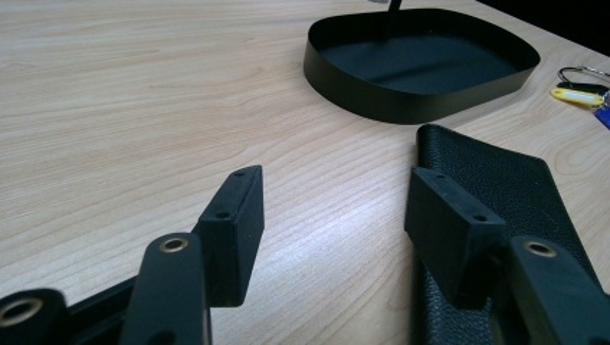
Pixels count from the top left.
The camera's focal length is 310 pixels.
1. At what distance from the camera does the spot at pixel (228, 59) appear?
29.1 cm.
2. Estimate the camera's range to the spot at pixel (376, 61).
34.1 cm.
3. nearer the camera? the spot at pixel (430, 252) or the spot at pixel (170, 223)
The spot at pixel (430, 252).
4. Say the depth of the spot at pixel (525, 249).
6.3 cm.
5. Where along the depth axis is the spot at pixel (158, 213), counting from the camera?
16.6 cm.
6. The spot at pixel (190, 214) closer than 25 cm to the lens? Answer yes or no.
Yes.
